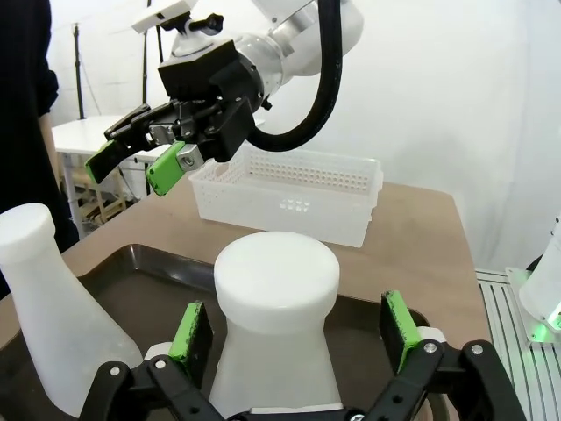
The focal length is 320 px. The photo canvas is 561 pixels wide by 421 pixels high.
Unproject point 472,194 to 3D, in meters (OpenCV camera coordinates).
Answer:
(0.915, -0.099, 1.326)

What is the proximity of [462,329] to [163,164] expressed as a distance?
13.69 inches

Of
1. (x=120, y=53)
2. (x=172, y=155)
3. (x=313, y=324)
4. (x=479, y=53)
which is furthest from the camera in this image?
(x=120, y=53)

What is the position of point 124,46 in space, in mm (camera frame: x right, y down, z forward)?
(-1045, -1124, 1741)

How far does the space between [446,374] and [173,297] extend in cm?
31.3

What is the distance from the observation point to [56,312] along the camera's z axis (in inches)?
6.38

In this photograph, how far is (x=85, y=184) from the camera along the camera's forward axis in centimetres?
232.3

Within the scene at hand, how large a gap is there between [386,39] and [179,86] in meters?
1.240

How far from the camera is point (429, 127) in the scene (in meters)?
1.276

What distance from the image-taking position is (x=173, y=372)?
3.40 inches

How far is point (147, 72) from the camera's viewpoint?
5.217 ft

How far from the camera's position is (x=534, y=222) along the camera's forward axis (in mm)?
1264

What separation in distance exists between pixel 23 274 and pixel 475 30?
1.584m

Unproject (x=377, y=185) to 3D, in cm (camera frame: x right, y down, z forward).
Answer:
(14.9, -4.5, 47.0)

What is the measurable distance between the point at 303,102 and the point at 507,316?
1145mm

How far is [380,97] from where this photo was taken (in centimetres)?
129.3

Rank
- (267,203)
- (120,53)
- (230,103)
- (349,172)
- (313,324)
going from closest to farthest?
(313,324)
(230,103)
(267,203)
(349,172)
(120,53)

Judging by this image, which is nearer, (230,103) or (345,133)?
(230,103)

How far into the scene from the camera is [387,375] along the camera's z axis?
10.27 inches

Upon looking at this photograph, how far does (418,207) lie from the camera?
577 mm

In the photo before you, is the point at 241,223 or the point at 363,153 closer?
the point at 241,223

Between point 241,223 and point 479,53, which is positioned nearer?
point 241,223

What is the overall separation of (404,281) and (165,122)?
335 millimetres
